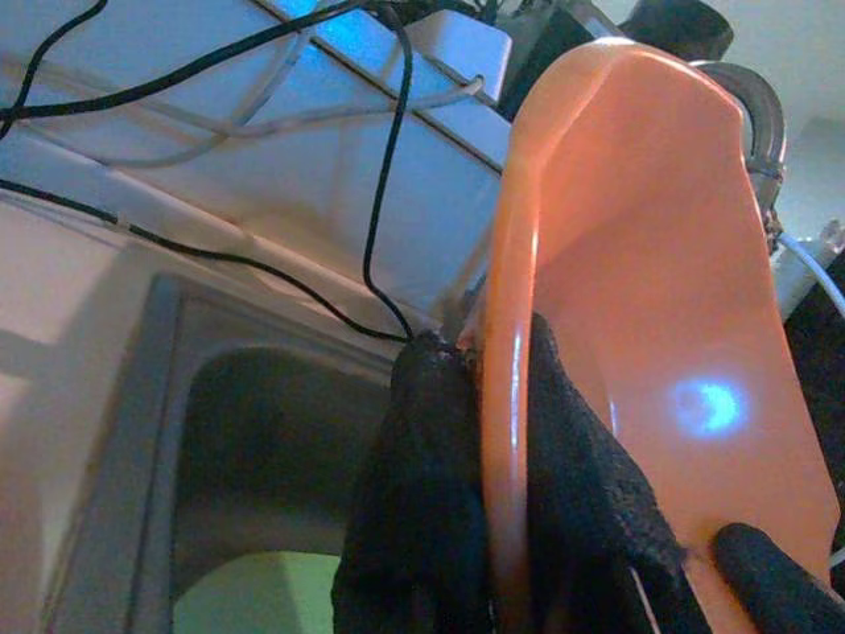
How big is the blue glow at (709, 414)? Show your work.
Real size ≈ 2.1 cm
Opposite edges: (709, 381), (709, 437)
Size in the image = 437 − 381 = 56 px
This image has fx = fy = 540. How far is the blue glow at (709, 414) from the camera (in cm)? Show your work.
Depth = focal length × real size / size in the image = 540 × 2.1 / 56 = 20.2 cm
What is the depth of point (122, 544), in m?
0.193
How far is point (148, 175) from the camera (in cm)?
41.1
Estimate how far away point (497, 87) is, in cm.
42.9
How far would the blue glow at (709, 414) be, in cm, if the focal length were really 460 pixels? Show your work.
Depth = focal length × real size / size in the image = 460 × 2.1 / 56 = 17.2 cm
